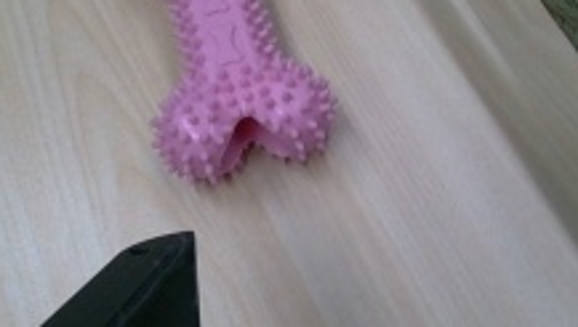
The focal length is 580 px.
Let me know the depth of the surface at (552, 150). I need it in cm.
Maybe 19.5 centimetres.
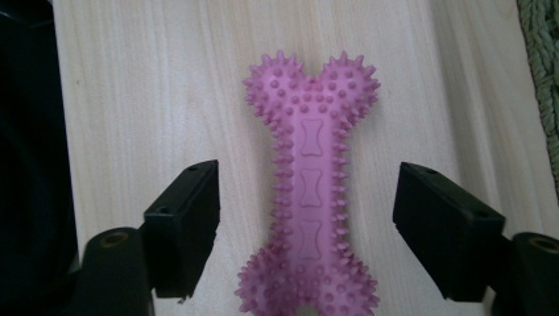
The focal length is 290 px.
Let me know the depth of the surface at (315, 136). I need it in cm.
Maybe 11.7 centimetres.
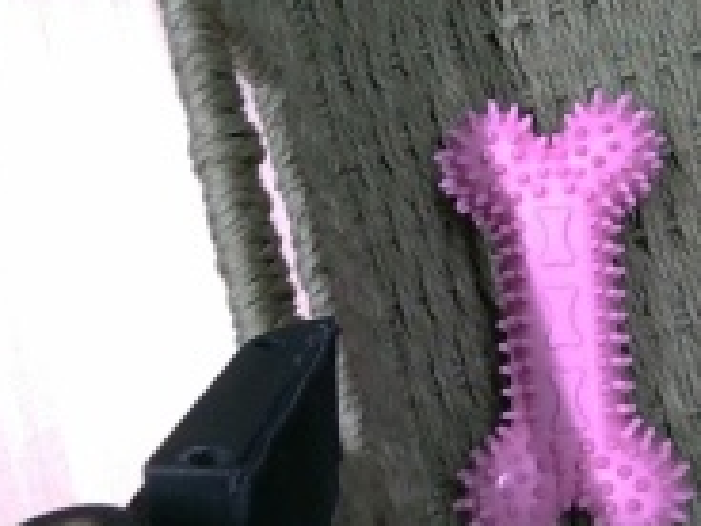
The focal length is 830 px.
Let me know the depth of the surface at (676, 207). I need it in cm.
Maybe 22.6 centimetres.
